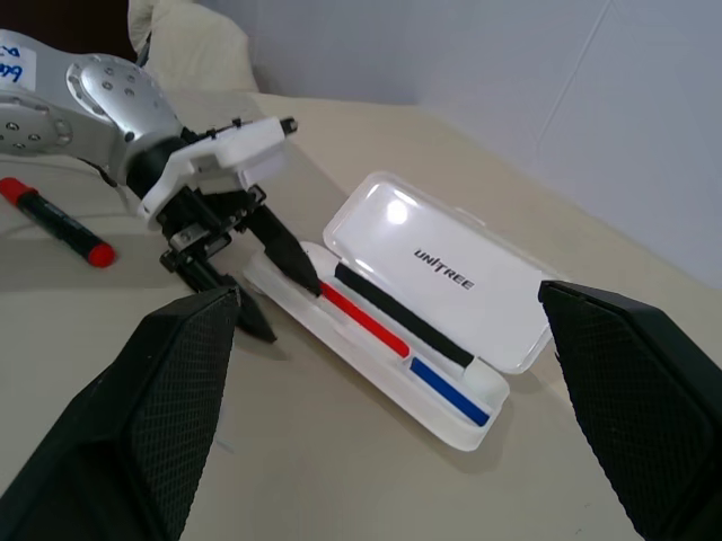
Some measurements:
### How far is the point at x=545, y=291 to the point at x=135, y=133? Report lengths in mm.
262

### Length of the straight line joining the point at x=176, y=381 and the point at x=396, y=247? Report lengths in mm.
311

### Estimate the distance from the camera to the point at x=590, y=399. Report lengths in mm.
82

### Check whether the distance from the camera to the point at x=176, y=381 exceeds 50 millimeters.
yes

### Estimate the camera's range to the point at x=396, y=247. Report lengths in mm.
371

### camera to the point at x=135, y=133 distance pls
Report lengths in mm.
271

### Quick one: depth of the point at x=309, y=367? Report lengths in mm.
301

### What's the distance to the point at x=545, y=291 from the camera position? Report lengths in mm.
101

